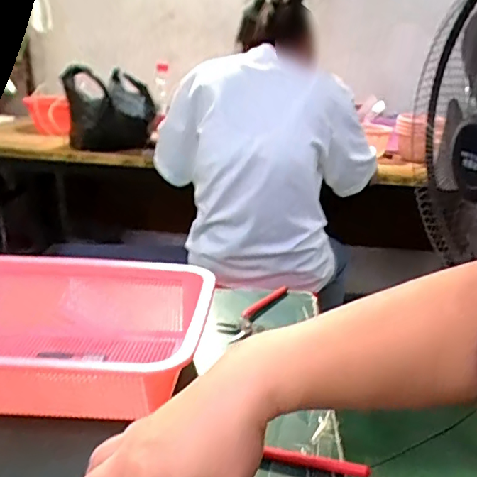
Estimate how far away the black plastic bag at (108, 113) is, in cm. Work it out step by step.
Edge pixels: (68, 106), (156, 107)
Actual span ≈ 22.4 cm
Span in the image = √((156 - 68)² + (107 - 106)²) = 88 px
Focal length ≈ 510 px
Distance = focal length · actual span / span in the image = 510 · 22.4 / 88 = 129.8 cm
